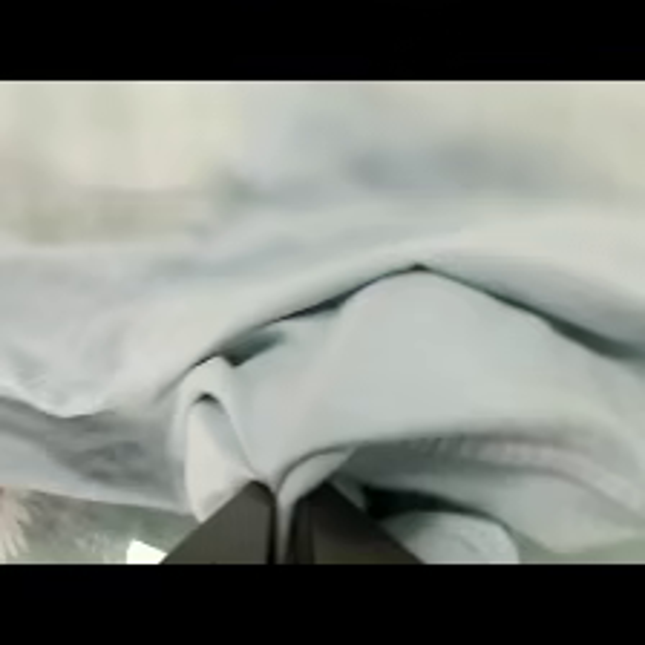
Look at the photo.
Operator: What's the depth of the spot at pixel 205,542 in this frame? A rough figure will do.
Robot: I'd say 141 millimetres.
